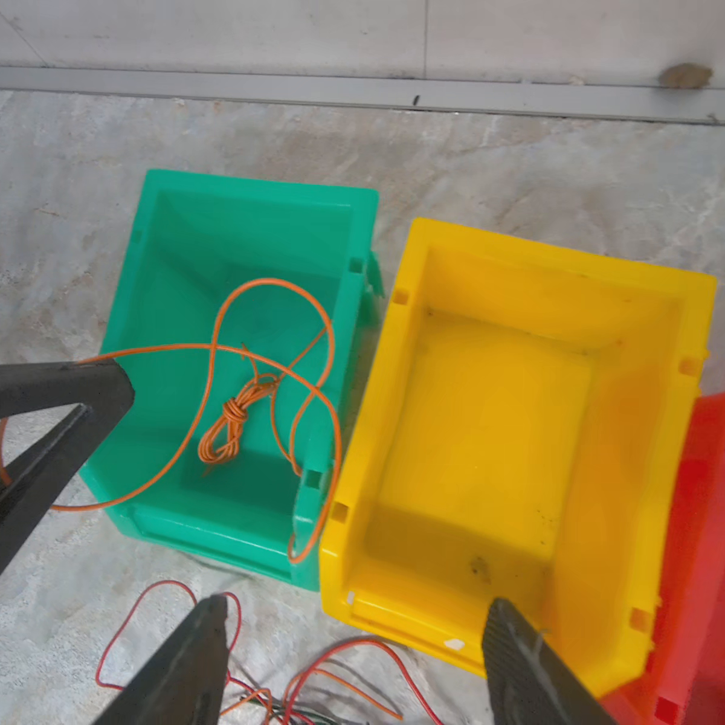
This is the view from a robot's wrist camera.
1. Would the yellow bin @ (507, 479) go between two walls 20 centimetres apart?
yes
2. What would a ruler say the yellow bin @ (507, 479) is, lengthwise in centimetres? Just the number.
18.3
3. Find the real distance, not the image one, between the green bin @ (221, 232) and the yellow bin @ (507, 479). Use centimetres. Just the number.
21.2
